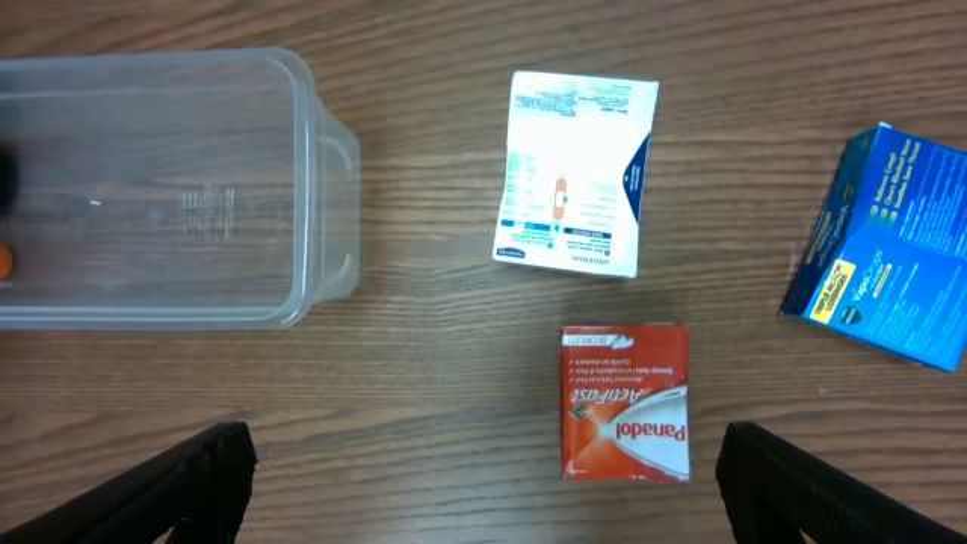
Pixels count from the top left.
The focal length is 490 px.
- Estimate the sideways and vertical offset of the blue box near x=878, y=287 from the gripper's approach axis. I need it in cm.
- 21.1 cm to the right, 4.5 cm down
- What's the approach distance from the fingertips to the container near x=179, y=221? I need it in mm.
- around 251 mm
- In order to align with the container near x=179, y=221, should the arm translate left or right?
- left
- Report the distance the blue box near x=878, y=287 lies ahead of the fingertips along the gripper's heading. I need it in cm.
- around 16.0 cm
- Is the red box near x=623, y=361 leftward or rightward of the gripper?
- right
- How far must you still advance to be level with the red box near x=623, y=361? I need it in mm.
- around 157 mm
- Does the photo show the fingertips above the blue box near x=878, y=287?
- no
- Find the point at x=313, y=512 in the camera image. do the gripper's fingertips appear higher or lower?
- higher
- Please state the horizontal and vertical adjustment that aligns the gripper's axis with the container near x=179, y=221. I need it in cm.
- 21.2 cm to the left, 4.0 cm down
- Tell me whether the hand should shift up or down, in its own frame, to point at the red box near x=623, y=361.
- down
